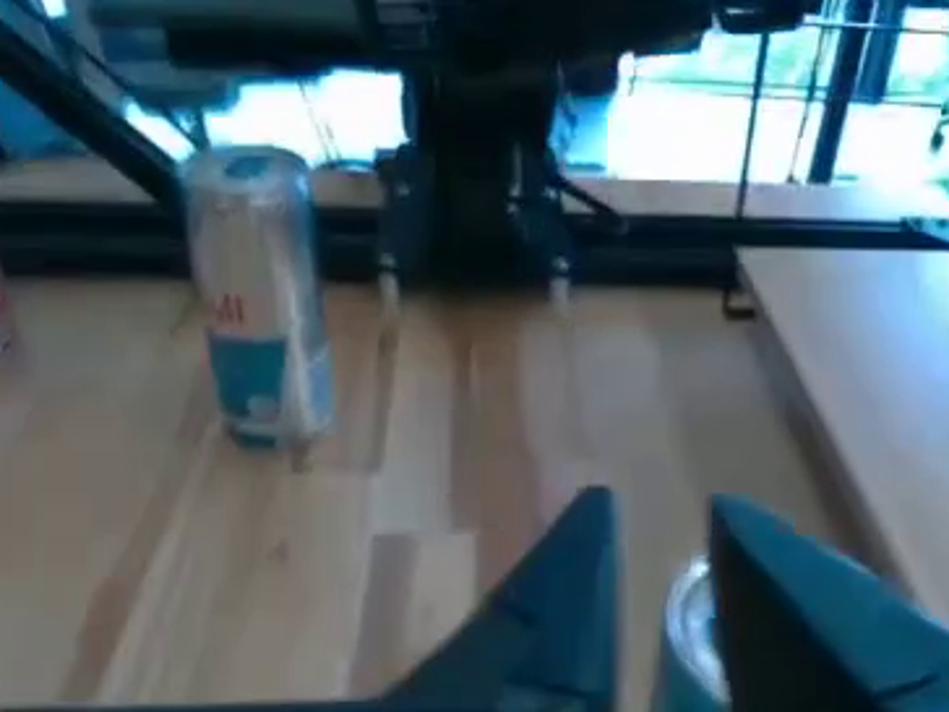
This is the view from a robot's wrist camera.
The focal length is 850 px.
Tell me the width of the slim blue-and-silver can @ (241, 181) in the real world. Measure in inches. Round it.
I'd put it at 2 in.
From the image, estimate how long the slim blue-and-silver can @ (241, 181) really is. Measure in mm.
I make the slim blue-and-silver can @ (241, 181) about 137 mm.
